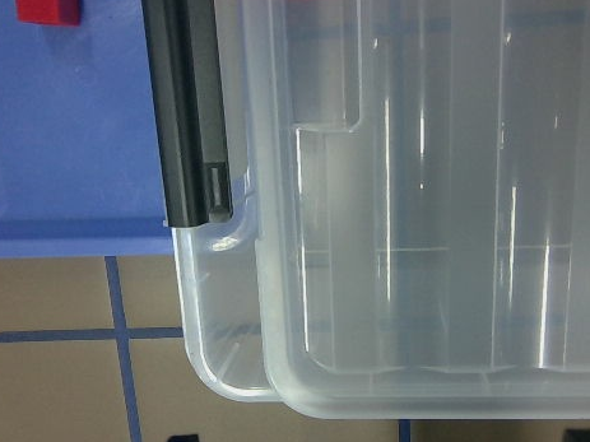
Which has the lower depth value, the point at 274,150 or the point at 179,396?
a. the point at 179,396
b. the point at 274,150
b.
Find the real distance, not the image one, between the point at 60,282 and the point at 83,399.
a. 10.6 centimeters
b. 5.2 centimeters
a.
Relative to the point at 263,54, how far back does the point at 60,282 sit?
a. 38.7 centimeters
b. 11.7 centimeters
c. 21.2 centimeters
c.
